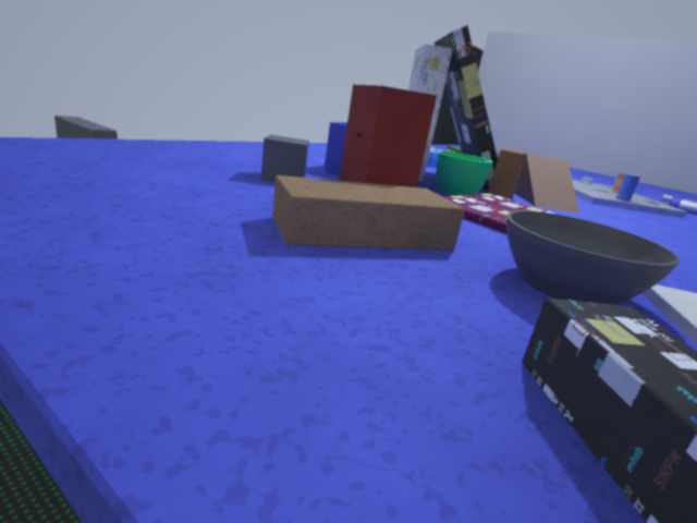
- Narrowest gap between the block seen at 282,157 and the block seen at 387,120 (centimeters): 4.0
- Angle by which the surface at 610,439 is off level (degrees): 90
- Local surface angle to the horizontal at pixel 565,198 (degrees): 37
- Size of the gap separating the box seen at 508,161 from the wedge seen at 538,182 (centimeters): 2.3
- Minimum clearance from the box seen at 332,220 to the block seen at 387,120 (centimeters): 2.8
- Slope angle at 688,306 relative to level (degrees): 0
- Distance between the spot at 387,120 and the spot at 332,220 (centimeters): 13.3
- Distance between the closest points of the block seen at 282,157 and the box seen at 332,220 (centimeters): 11.8
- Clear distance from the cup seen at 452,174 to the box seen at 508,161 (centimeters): 1.0
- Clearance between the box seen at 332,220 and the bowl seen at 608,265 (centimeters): 3.1
